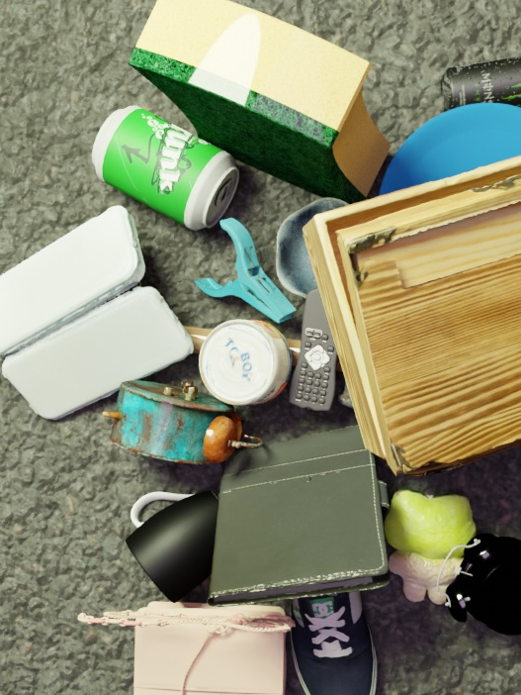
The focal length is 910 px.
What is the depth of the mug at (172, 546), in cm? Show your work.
Endpoints: (173, 494), (173, 602)
Actual size: about 11.2 cm
Apparent size = 602 - 494 = 108 px
Depth = focal length * actual size / apparent size = 910 * 11.2 / 108 = 94.4 cm
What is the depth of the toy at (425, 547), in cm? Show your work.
Endpoints: (437, 495), (437, 604)
Actual size: about 10.9 cm
Apparent size = 604 - 495 = 109 px
Depth = focal length * actual size / apparent size = 910 * 10.9 / 109 = 91.0 cm
